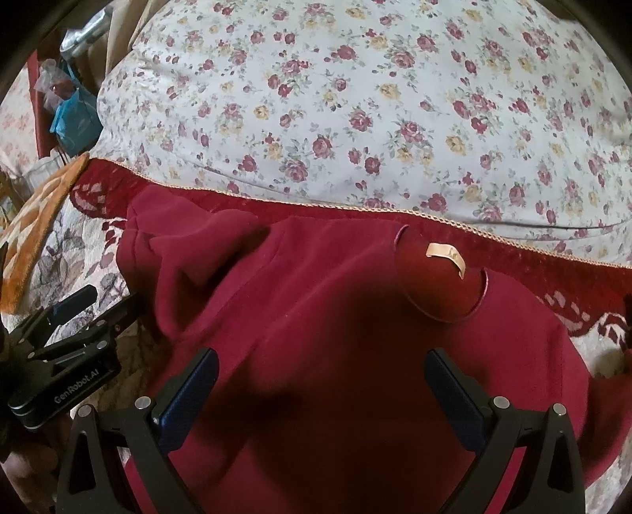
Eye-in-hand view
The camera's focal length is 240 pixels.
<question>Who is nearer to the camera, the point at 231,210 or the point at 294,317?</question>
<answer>The point at 294,317</answer>
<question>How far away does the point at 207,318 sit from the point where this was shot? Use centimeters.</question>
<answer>16.3 centimetres</answer>
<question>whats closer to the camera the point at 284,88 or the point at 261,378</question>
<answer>The point at 261,378</answer>
